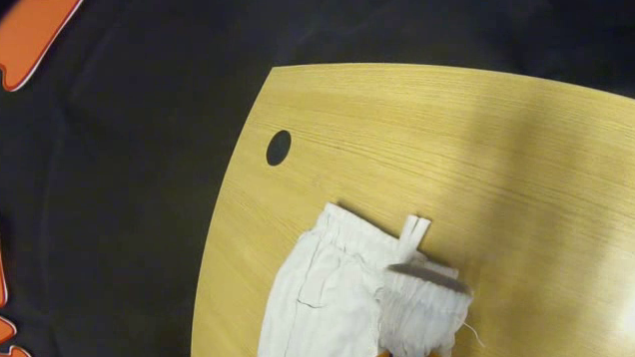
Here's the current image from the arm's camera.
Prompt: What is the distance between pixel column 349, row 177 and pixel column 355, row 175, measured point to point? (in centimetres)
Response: approx. 0.8 cm

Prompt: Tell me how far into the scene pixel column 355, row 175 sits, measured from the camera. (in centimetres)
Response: approx. 32.3 cm

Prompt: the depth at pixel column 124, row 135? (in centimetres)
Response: approx. 44.3 cm

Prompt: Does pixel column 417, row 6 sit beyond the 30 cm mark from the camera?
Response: yes

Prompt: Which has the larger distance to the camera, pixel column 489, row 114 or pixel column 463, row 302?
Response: pixel column 489, row 114

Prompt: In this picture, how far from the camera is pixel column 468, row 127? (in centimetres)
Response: approx. 24.8 cm

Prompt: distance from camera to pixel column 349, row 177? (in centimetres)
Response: approx. 32.8 cm

